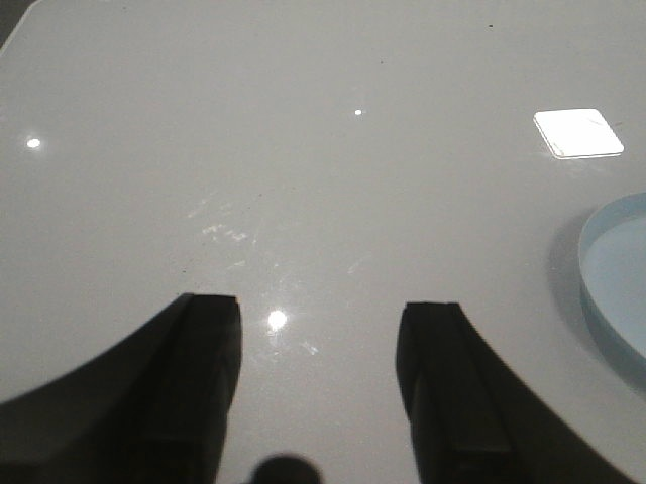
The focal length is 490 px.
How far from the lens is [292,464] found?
0.30m

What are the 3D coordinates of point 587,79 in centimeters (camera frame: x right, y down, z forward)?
(29.3, -15.6, 55.3)

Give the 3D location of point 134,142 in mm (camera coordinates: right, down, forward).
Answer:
(-189, -77, 496)

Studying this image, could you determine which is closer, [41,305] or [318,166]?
[41,305]

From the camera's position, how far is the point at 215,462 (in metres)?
0.09

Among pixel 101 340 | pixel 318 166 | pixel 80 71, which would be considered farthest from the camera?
pixel 80 71

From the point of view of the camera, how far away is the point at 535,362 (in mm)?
334

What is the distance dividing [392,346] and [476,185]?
7.16 inches

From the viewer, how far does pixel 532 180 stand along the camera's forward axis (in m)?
0.45

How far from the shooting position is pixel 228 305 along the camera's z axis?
112 millimetres

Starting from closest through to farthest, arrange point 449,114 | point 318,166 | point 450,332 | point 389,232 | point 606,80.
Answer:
1. point 450,332
2. point 389,232
3. point 318,166
4. point 449,114
5. point 606,80

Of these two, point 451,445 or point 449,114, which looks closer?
point 451,445

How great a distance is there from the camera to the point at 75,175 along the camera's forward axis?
0.47 meters

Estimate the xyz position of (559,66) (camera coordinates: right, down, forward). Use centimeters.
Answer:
(27.1, -17.6, 57.3)

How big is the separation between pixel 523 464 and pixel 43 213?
45.7 cm

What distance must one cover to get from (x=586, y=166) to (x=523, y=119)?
0.08 m

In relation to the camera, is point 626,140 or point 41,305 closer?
point 41,305

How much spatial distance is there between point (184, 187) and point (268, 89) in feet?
0.55

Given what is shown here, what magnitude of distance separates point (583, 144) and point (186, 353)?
484 millimetres

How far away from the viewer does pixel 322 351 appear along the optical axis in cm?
34.2

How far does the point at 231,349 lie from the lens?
104mm

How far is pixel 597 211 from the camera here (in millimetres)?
398

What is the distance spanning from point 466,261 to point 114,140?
0.36 metres
